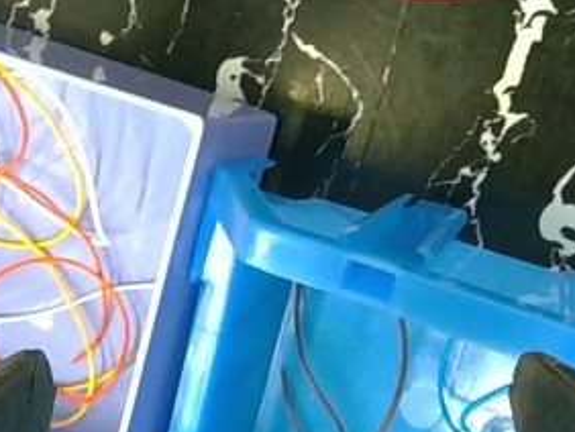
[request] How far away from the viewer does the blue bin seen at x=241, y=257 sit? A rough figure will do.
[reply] 19 cm
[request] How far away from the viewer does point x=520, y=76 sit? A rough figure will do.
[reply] 27 cm
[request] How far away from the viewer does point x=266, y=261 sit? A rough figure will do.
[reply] 19 cm
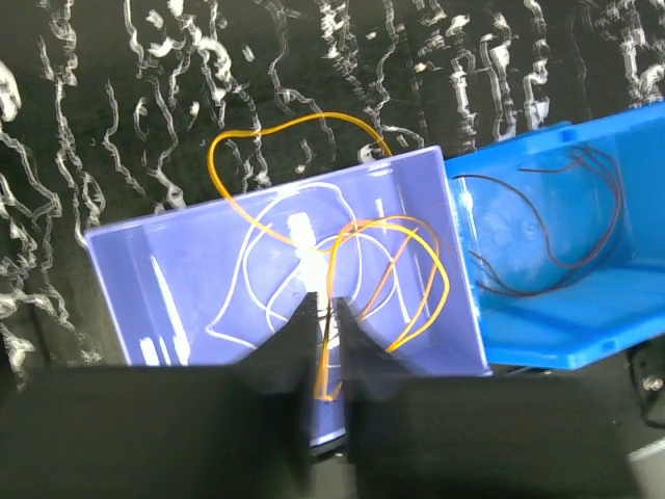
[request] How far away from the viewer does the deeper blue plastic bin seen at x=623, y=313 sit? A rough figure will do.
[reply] 29 cm
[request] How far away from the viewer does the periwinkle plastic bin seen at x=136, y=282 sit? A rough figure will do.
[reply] 29 cm
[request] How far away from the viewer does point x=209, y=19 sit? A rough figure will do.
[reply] 30 cm
